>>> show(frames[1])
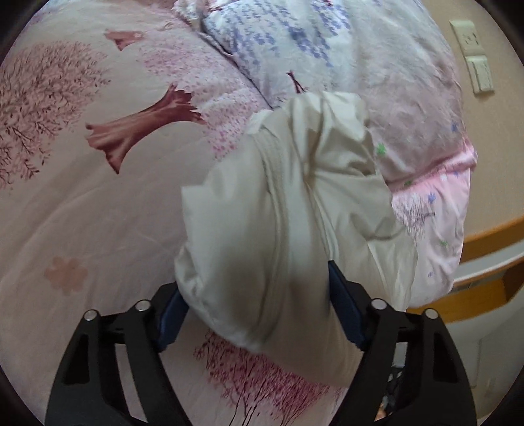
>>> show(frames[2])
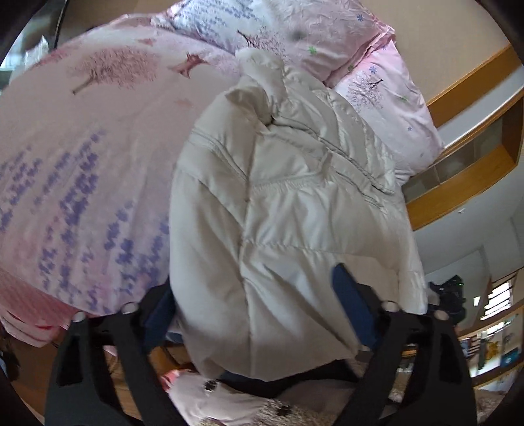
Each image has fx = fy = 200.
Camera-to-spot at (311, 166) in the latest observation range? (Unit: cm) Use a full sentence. From the look of it, the spot at (311, 166) in the latest observation is 16.9 cm from the camera.
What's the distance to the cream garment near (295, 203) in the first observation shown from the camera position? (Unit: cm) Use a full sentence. From the lens, the cream garment near (295, 203) in the first observation shown is about 11.2 cm away.
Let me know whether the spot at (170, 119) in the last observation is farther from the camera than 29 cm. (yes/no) no
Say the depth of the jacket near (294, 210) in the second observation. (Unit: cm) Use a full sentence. The z-distance from the camera to the jacket near (294, 210) in the second observation is 13.9 cm.
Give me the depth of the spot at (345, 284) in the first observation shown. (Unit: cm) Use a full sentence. The spot at (345, 284) in the first observation shown has a depth from the camera of 9.0 cm.
